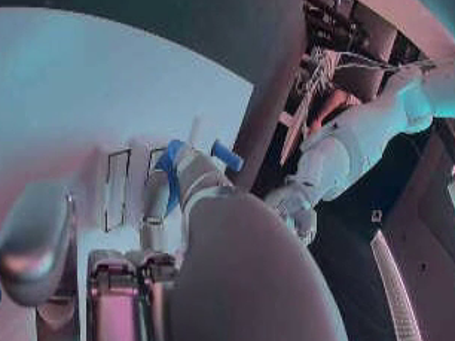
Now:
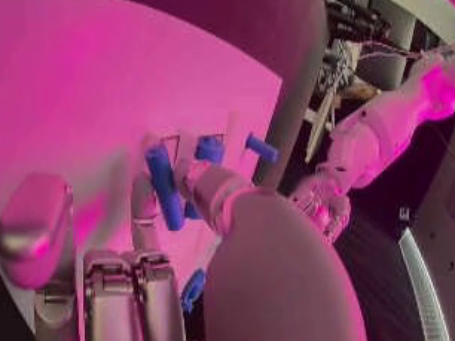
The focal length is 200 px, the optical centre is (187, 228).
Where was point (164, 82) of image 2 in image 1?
[116, 95]
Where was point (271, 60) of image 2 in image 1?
[242, 66]
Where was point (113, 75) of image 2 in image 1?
[58, 91]
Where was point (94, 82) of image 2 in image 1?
[37, 101]
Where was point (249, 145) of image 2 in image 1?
[214, 153]
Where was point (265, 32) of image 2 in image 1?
[236, 38]
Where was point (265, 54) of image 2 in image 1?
[235, 60]
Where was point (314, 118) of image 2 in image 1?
[290, 121]
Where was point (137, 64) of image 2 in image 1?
[85, 78]
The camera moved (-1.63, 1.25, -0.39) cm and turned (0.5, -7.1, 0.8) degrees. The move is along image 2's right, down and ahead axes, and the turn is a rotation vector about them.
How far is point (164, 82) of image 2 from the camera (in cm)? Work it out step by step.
Match in image 1: (116, 95)
Lens distortion: too large to triangulate
Estimated depth ≈ 12.3 cm
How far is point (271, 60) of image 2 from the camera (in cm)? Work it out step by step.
Match in image 1: (242, 66)
Lens distortion: too large to triangulate
Estimated depth ≈ 23.0 cm
